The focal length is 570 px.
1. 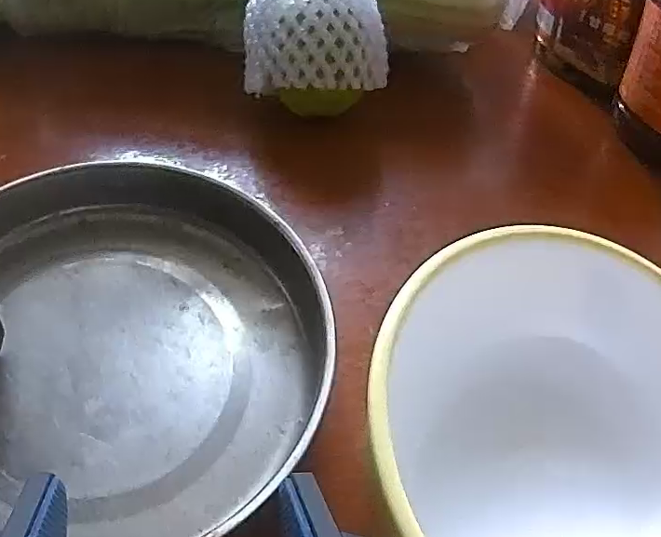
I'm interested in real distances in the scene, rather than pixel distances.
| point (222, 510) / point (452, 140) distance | 19 cm |
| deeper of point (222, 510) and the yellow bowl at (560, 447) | the yellow bowl at (560, 447) |
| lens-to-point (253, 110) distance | 26 cm |
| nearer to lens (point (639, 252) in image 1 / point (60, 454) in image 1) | point (60, 454) in image 1 |
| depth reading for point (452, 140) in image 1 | 26 cm |
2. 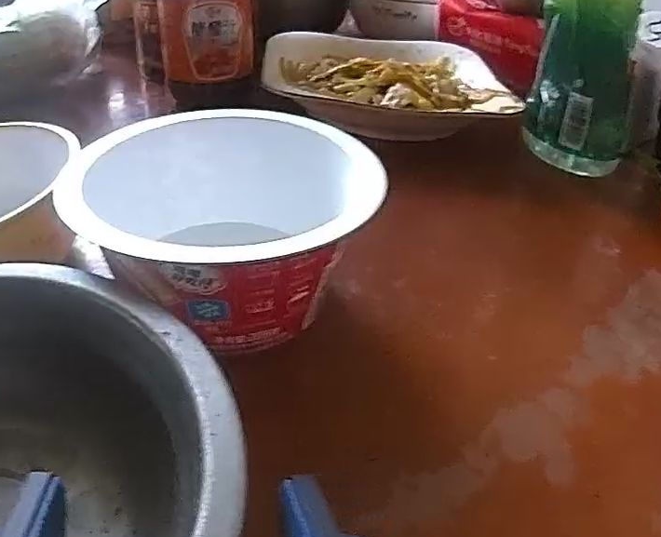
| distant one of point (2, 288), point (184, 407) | point (2, 288) |
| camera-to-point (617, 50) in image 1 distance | 29 cm |
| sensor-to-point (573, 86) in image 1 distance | 32 cm |
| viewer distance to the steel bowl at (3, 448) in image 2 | 14 cm |
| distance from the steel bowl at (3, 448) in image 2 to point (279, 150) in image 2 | 15 cm |
